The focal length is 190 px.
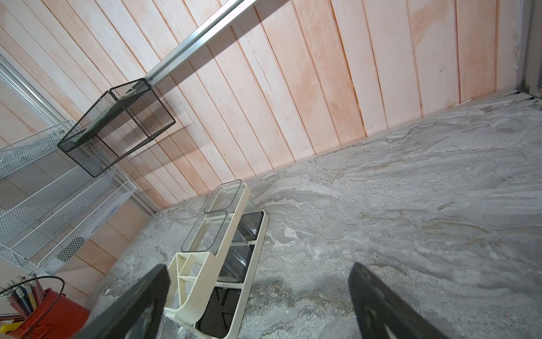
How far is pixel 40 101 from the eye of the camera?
0.687 meters

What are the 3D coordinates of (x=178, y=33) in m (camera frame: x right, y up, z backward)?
(-0.205, 0.316, -0.478)

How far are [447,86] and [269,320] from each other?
54.1cm

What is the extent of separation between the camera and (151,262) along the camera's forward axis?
22.64 inches

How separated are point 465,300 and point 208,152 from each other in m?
0.647

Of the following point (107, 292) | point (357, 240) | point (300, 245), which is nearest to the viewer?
point (357, 240)

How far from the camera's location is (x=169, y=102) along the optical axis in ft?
1.983

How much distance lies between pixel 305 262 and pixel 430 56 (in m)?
0.448

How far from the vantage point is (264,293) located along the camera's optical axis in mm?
319

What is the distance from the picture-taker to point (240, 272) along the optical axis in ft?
1.143

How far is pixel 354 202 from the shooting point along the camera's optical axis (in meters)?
0.355

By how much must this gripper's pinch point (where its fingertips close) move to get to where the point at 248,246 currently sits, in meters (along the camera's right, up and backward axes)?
(-0.023, -0.098, -0.287)

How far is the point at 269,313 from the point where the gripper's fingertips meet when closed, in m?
0.252

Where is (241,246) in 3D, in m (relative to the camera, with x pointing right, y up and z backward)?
(-0.037, -0.143, -0.367)

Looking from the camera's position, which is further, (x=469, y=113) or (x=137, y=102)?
(x=137, y=102)

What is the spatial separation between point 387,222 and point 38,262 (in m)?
0.869

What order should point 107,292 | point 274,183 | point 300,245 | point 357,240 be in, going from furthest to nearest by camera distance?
point 107,292, point 274,183, point 300,245, point 357,240

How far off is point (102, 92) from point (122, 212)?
435 mm

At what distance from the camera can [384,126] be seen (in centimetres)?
46.7

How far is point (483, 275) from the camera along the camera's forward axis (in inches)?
8.07

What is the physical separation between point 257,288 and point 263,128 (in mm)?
383

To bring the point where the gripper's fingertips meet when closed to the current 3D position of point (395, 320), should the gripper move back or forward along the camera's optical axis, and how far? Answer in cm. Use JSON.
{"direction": "back", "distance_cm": 2.5}

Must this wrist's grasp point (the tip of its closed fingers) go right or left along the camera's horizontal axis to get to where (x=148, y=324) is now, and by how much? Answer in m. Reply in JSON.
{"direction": "left", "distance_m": 0.041}

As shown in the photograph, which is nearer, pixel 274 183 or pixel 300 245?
pixel 300 245

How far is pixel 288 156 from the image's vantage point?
58.9cm

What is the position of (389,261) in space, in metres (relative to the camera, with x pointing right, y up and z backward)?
(0.177, -0.120, -0.258)
